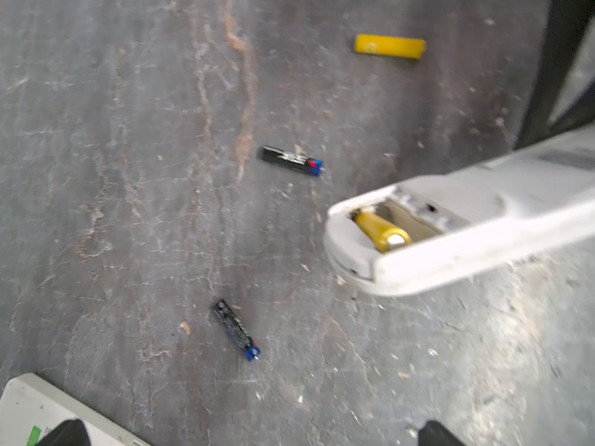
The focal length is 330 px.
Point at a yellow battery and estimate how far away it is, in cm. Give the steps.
Position in the image: (369, 44)
Edges: (355, 42), (424, 50)
Size in the image = sqrt((424 - 355)^2 + (50 - 42)^2) = 69 px
Actual size: about 4.4 cm
Depth = focal length * actual size / size in the image = 330 * 4.4 / 69 = 21.0 cm
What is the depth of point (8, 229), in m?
0.275
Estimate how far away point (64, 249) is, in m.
0.263
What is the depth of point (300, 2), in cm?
24.6
